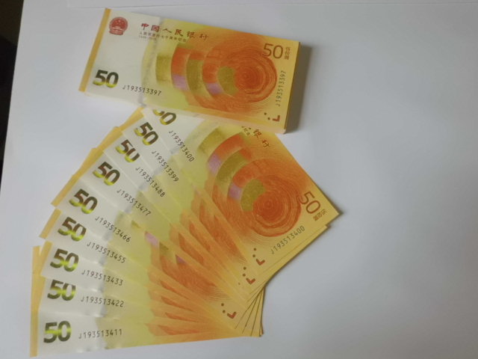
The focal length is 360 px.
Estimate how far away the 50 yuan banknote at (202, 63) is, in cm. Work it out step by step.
Opposite edges: (91, 47), (292, 89)
True size ≈ 15.3 cm
Apparent size = sqrt((292 - 91)^2 + (89 - 47)^2) = 205 px
Depth = focal length * true size / apparent size = 360 * 15.3 / 205 = 26.9 cm
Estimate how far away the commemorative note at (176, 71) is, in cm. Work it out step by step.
Opposite edges: (92, 47), (292, 88)
True size ≈ 15.3 cm
Apparent size = sqrt((292 - 92)^2 + (88 - 47)^2) = 204 px
Depth = focal length * true size / apparent size = 360 * 15.3 / 204 = 27.0 cm
